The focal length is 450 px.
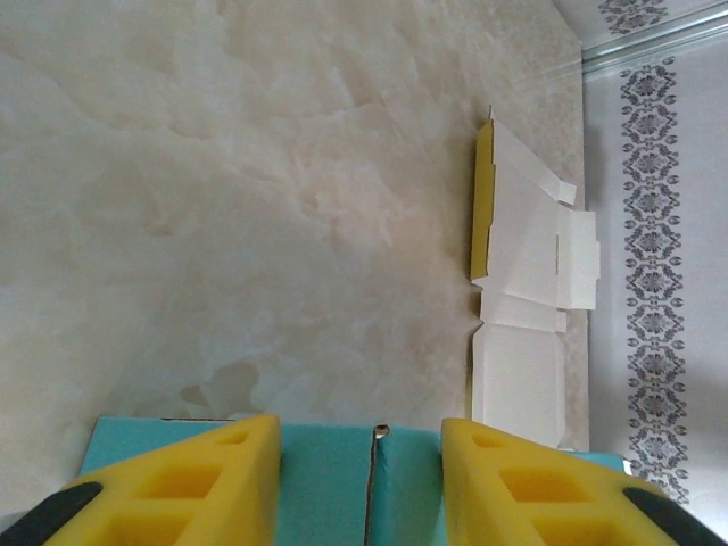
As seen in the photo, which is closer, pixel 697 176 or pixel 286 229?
pixel 286 229

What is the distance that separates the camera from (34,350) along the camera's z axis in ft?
0.487

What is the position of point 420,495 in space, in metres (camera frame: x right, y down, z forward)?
(0.013, 0.045, 0.093)

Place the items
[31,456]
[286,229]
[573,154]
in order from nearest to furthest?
[31,456], [286,229], [573,154]

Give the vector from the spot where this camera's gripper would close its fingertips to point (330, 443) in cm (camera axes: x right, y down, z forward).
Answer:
(-0.6, 0.2, 0.3)

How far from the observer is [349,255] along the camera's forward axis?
0.876 feet

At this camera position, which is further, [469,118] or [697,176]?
[697,176]

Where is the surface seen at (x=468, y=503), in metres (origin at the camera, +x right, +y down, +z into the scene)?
(0.018, 0.037, 0.072)

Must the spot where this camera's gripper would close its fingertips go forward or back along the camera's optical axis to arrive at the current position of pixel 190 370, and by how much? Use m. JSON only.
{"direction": "forward", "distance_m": 0.096}

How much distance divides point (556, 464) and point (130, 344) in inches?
6.14

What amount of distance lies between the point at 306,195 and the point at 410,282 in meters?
0.106

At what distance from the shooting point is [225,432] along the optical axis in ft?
0.270

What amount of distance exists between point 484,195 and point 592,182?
462mm

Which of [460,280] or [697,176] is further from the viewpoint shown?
[697,176]

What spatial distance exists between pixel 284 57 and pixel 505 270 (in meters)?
0.290

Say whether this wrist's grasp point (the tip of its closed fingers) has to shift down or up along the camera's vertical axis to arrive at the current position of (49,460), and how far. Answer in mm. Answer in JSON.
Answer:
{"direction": "down", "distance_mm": 28}

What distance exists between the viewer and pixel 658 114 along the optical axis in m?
0.661

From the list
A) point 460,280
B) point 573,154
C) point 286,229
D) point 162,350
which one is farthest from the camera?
point 573,154

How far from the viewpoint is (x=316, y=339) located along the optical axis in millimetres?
245

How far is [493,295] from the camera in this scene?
1.340 feet

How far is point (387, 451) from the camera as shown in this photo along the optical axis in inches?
3.62

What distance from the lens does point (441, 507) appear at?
9.4 cm

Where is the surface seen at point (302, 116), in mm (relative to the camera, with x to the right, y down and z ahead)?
(-29, -87, 241)

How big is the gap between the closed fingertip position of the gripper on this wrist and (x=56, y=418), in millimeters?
120

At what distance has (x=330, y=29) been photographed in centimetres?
26.0

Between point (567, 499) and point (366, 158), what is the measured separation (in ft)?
0.787

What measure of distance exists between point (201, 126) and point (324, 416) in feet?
0.527
